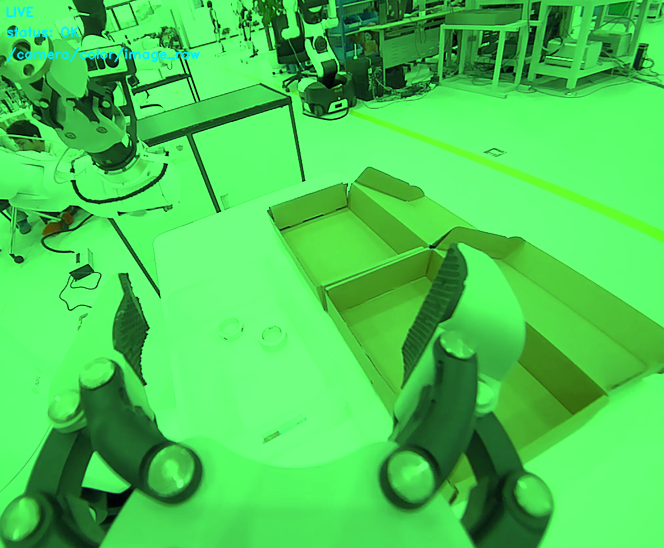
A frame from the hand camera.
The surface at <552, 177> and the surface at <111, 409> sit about 2.722 metres from each other.
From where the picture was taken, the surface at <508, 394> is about 0.457 metres away.
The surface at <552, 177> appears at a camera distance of 2.202 metres.
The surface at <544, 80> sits 3.552 metres from the camera.
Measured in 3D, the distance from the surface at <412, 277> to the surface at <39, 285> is 2.401 metres.
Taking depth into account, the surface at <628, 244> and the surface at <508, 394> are 1.814 metres apart.
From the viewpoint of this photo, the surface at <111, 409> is 0.065 metres away.
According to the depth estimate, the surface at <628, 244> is 1.691 metres from the camera.
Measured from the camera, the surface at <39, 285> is 1.838 metres away.
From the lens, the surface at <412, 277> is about 0.622 metres away.
